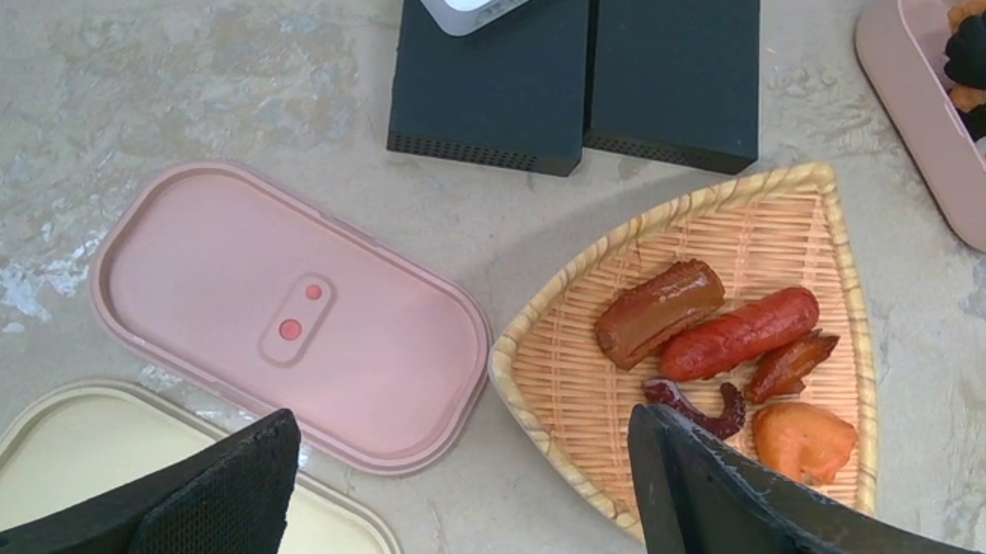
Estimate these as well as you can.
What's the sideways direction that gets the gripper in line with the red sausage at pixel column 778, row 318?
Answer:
right
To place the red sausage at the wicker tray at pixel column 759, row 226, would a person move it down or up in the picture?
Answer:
up
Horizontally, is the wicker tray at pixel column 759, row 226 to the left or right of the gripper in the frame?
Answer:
right
